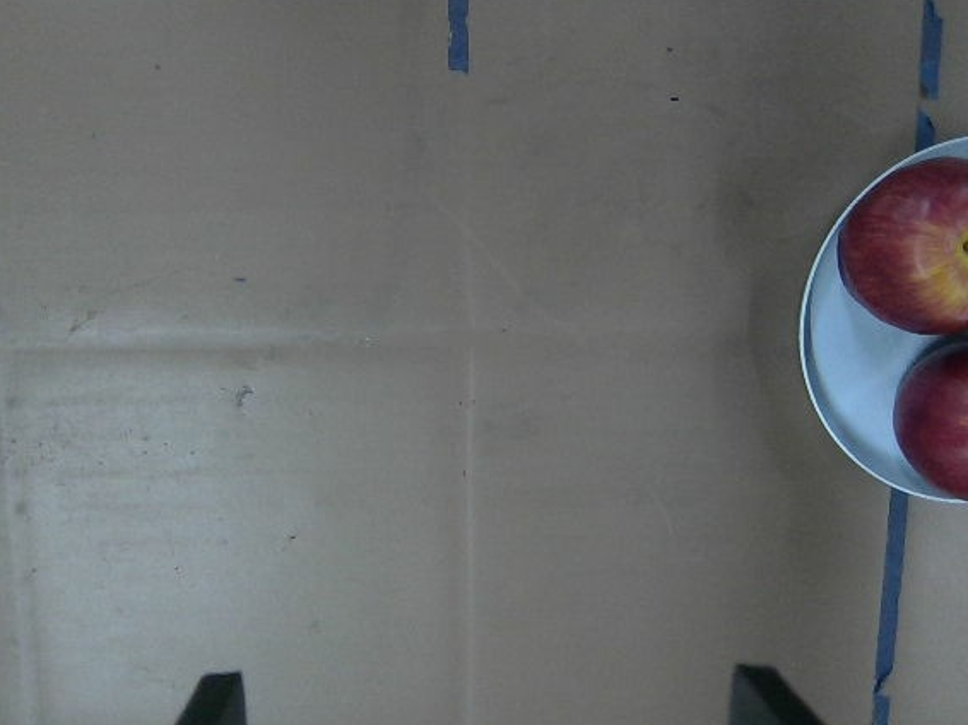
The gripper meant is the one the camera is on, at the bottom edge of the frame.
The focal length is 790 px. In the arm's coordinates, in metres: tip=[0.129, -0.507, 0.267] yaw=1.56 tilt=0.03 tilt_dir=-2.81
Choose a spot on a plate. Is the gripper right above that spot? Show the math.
Plate: pixel (855, 358)
Going straight down, the gripper lands at: (455, 472)
Offset right in the image: about 0.206 m
Offset up in the image: about 0.056 m
Image right, in the arm's axes = (cos(yaw), sin(yaw)) = (cos(1.56), sin(1.56)) = (0.011, 1.000)
Image up, in the arm's axes = (-sin(yaw), cos(yaw)) = (-1.000, 0.011)
Move = offset right * image right + offset up * image up = 0.206 * (0.011, 1.000) + 0.056 * (-1.000, 0.011) = (-0.054, 0.207) m
New position = tip + move = (0.129, -0.507) + (-0.054, 0.207) = (0.075, -0.300) m
Distance to move = sqrt((-0.054)^2 + 0.207^2) = 0.214 m
Lined up (within 0.02 m)? 0.214 >= 0.02, so no
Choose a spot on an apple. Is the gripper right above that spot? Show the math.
Apple: pixel (905, 231)
Going straight down, the gripper lands at: (455, 472)
Offset right in the image: about 0.194 m
Offset up in the image: about 0.112 m
Image right, in the arm's axes = (cos(yaw), sin(yaw)) = (cos(1.56), sin(1.56)) = (0.011, 1.000)
Image up, in the arm's axes = (-sin(yaw), cos(yaw)) = (-1.000, 0.011)
Move = offset right * image right + offset up * image up = 0.194 * (0.011, 1.000) + 0.112 * (-1.000, 0.011) = (-0.110, 0.195) m
New position = tip + move = (0.129, -0.507) + (-0.110, 0.195) = (0.019, -0.312) m
Distance to move = sqrt((-0.110)^2 + 0.195^2) = 0.224 m
Lined up (within 0.02 m)? 0.224 >= 0.02, so no
